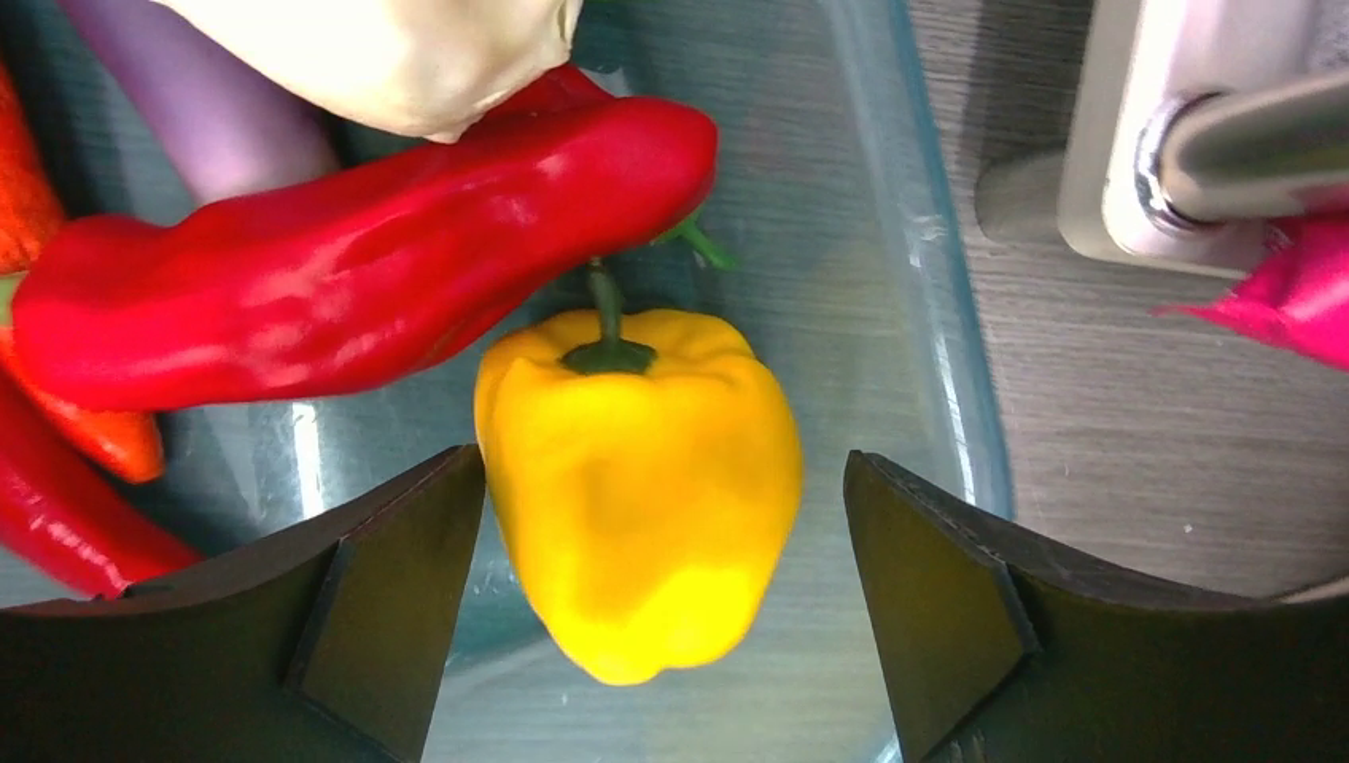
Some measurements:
| grip width for the yellow pepper (millimeters) | 66 |
